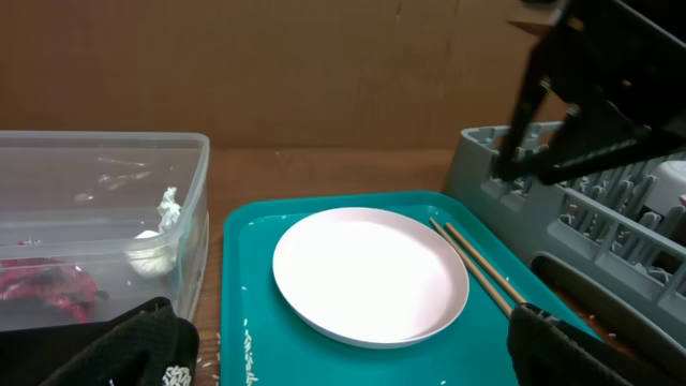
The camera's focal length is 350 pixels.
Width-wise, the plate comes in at 18.3 cm.
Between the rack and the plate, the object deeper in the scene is the rack.
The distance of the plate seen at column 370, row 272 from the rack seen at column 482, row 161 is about 20.5 cm.
